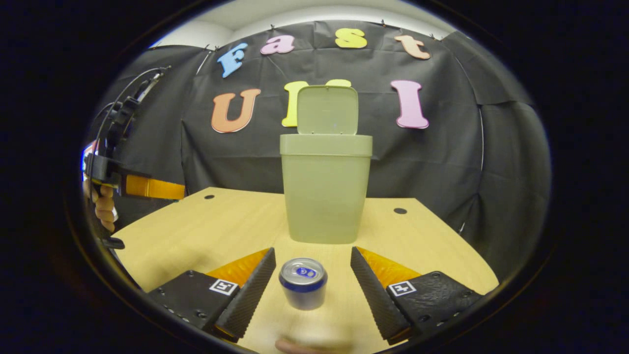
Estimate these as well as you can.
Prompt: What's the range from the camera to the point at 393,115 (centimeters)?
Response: The depth is 60.3 cm.

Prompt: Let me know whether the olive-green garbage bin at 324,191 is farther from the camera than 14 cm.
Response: yes

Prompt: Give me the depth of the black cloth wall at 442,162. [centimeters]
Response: Maybe 58.9 cm.

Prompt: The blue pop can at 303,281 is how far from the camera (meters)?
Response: Close to 0.128 m.

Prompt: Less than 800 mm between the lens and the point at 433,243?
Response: yes

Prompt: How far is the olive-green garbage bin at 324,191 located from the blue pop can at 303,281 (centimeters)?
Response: Around 22.3 cm.

